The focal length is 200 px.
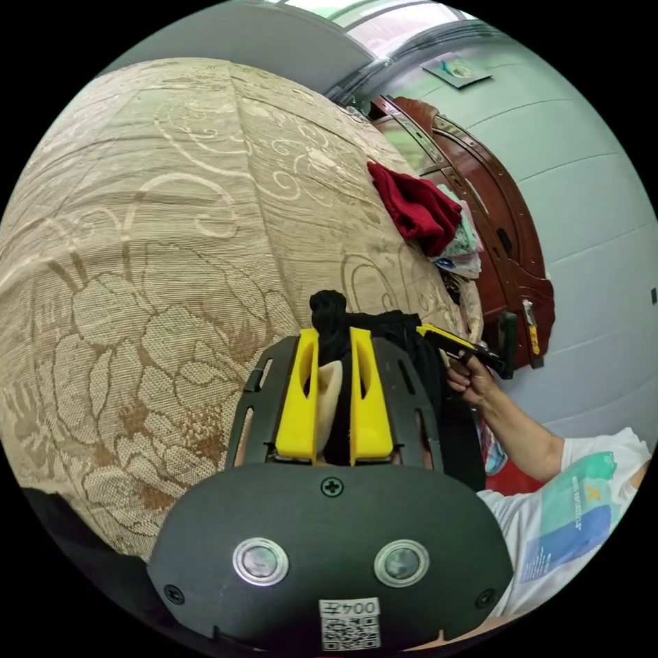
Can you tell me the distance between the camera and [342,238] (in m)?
0.311

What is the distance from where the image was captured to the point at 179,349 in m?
0.124

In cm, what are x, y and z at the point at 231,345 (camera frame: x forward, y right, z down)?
(15.3, -8.2, 1.4)

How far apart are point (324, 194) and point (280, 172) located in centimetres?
9.6

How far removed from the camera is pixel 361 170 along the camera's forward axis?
1.661ft

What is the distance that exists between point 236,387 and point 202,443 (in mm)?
53

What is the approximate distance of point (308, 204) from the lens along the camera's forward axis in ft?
0.927

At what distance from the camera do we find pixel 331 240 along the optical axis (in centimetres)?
29.0

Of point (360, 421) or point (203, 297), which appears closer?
point (360, 421)

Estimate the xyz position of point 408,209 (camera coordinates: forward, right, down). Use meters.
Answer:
(0.490, 0.235, -0.357)

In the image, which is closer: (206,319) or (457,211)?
(206,319)

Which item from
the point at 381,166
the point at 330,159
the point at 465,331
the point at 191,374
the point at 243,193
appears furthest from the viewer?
the point at 465,331

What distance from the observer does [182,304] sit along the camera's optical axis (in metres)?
0.134

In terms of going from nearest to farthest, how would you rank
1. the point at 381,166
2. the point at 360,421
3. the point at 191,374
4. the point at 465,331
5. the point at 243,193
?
the point at 360,421
the point at 191,374
the point at 243,193
the point at 381,166
the point at 465,331

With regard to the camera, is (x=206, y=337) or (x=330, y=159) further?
(x=330, y=159)

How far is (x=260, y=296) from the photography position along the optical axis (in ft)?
0.592

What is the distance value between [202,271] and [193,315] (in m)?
0.043

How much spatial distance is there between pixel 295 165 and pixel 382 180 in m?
0.362

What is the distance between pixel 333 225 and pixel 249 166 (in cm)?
16.9

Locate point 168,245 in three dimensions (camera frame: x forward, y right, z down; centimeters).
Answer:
(13.3, -14.7, -7.6)

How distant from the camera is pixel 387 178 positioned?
0.504 meters

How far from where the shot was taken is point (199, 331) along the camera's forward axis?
0.455 ft

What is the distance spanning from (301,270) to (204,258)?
4.38 inches
